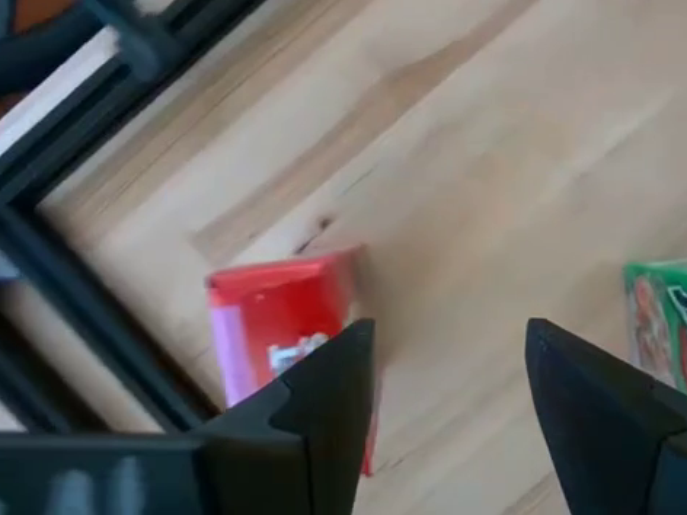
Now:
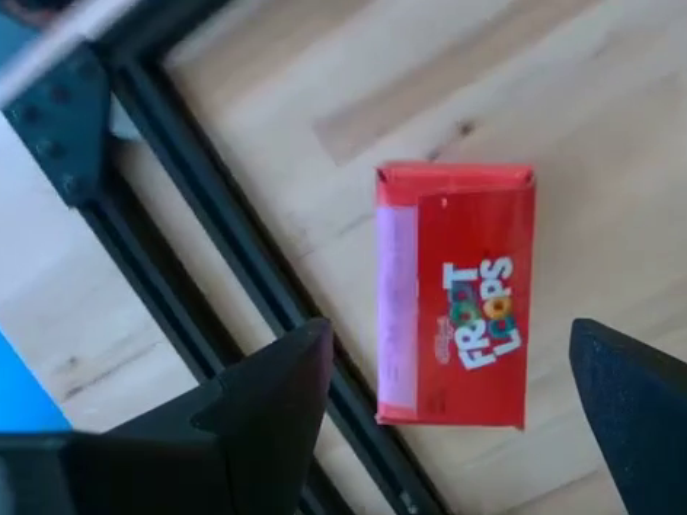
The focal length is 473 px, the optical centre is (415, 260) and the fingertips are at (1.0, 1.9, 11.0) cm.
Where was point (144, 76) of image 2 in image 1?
[19, 219]
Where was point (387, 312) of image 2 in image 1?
[235, 391]
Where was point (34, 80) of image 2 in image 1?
out of view
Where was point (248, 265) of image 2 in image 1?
[138, 376]
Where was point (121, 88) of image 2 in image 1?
out of view
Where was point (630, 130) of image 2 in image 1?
[462, 202]
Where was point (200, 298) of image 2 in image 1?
[89, 414]
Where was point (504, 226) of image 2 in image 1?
[313, 308]
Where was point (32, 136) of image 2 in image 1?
out of view
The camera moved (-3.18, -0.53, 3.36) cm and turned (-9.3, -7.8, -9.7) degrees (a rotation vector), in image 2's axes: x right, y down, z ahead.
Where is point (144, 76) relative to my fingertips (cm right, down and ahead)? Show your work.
In image 1: (19, 219)
Lens distortion: small, but the point shifts too little to triangulate reliably
Depth by eye ≈ 22.0 cm
Right of the camera ≈ -12.7 cm
Down from the camera ≈ -8.7 cm
From the fingertips = (right, down, depth) − fingertips = (-12.7, -8.7, 22.0) − (1.0, 1.9, 11.0) = (-13.7, -10.6, 11.0) cm
Between the fingers? no
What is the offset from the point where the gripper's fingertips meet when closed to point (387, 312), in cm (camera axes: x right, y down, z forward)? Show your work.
In image 1: (235, 391)
Lens distortion: small
Corrected for the turn = (235, 391) rotated by (9.3, 7.8, 9.7) degrees = (297, 283)
Parallax in x = 297 − 387 = -90 px
Pixels from centre = 297 − 415 = -118 px
Depth = (focal length × move right − pixels from centre × move ahead) ÷ parallax = (473 × (-3.18) − (-118) × 3.36) ÷ (-90) = (-1504.14 − (-396.48)) ÷ (-90) = -1107.66 ÷ (-90) = 12.3 cm
Right of the camera = (x − centre x) × depth ÷ focal length = (387 − 415) × 12.3 ÷ 473 = -0.7 cm
Down from the camera = (y − centre y) × depth ÷ focal length = (312 − 260) × 12.3 ÷ 473 = 1.4 cm
From the fingertips = (right, down, depth) − fingertips = (-0.7, 1.4, 12.3) − (1.0, 1.9, 11.0) = (-1.7, -0.5, 1.3) cm
Between the fingers? maybe
